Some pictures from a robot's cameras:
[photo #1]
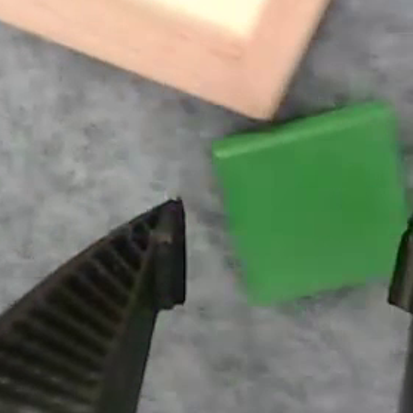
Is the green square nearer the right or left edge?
Right
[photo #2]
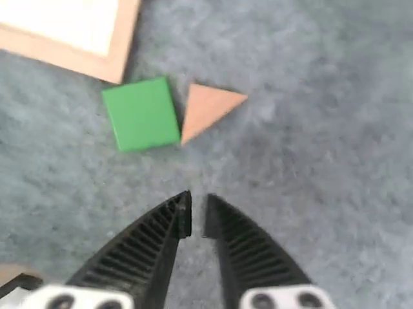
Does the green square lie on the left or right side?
Left
